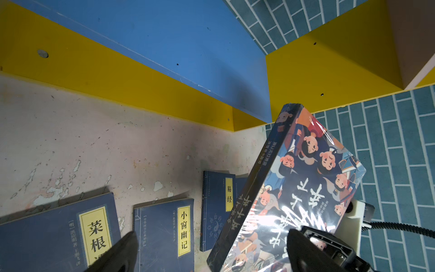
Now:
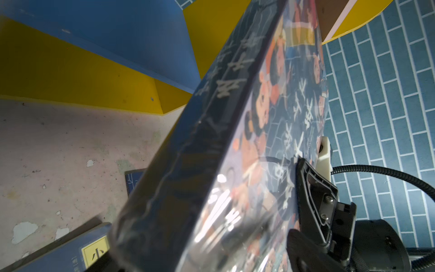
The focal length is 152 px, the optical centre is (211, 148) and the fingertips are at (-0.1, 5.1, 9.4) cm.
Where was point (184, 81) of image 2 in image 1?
[258, 113]
